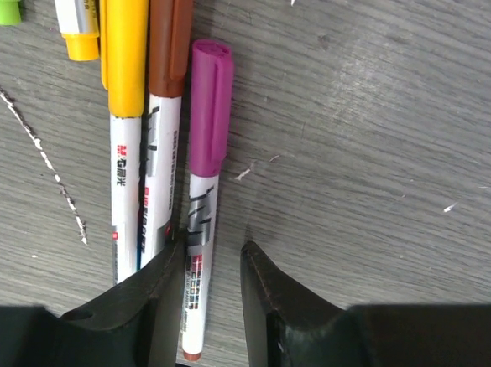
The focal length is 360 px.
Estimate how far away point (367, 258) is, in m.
0.150
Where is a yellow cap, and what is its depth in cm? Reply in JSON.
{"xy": [129, 33], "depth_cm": 10.1}
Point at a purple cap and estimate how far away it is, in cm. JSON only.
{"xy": [213, 64], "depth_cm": 10.2}
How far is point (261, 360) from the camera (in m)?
0.078
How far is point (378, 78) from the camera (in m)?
0.114
